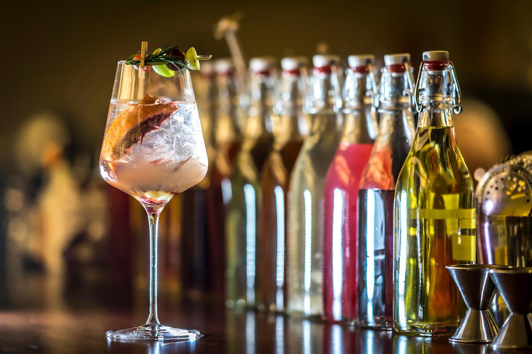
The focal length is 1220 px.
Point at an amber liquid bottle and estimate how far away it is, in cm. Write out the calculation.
Location: (311, 191)
Opposite edges: (299, 314), (326, 55)
Span in the image = sqrt((326 - 299)^2 + (314 - 55)^2) = 260 px
Actual span: about 27.0 cm
Depth = focal length * actual span / span in the image = 1220 * 27.0 / 260 = 126.7 cm
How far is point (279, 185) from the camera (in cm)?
132.1
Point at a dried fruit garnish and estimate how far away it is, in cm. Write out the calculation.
Location: (134, 126)
Opposite edges: (101, 154), (171, 102)
Span in the image = sqrt((171 - 101)^2 + (154 - 102)^2) = 87 px
Actual span: about 7.7 cm
Depth = focal length * actual span / span in the image = 1220 * 7.7 / 87 = 108.0 cm
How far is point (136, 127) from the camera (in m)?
1.08
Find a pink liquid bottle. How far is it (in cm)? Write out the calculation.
Location: (384, 193)
Opposite edges: (369, 327), (399, 55)
Span in the image = sqrt((399 - 369)^2 + (327 - 55)^2) = 274 px
Actual span: about 25.8 cm
Depth = focal length * actual span / span in the image = 1220 * 25.8 / 274 = 114.9 cm
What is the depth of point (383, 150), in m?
1.16
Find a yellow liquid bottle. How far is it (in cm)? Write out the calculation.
Location: (432, 210)
Opposite edges: (425, 334), (440, 51)
Span in the image = sqrt((440 - 425)^2 + (334 - 51)^2) = 283 px
Actual span: about 25.2 cm
Depth = focal length * actual span / span in the image = 1220 * 25.2 / 283 = 108.6 cm
